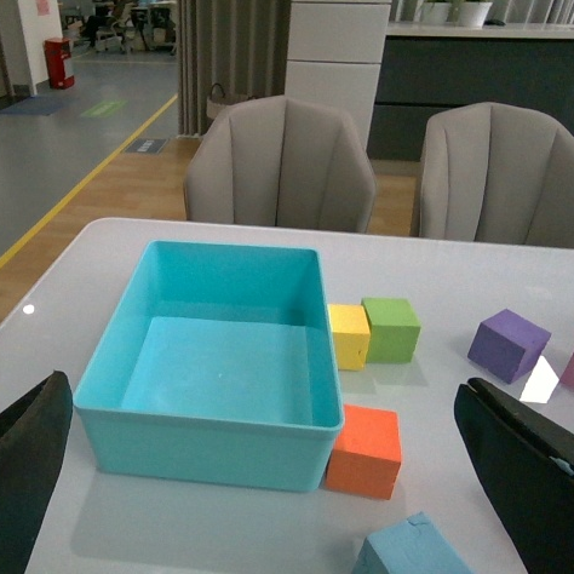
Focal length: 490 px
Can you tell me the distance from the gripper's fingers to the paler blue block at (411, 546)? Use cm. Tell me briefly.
34.0 cm from the fingertips.
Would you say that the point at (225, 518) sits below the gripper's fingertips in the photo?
Yes.
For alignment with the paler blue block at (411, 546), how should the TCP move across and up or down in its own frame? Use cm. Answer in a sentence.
It's 13.8 cm right and 27.8 cm down.
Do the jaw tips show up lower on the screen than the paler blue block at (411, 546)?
No.
